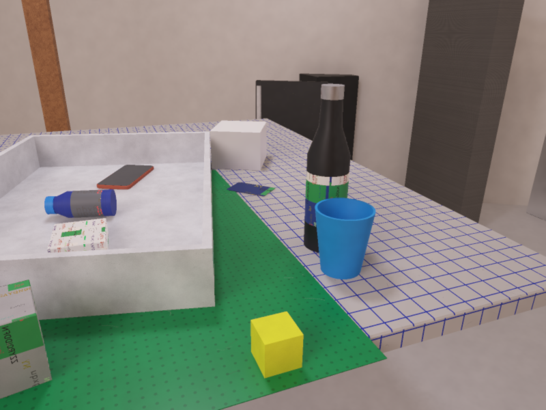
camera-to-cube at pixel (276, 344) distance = 38 centimetres
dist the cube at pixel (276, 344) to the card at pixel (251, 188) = 51 centimetres
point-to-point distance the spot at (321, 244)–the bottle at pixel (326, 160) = 11 centimetres
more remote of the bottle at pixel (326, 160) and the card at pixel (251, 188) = the card
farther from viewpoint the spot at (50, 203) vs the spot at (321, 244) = the spot at (50, 203)
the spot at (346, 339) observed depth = 44 centimetres
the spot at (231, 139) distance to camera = 96 centimetres
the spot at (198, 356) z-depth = 41 centimetres
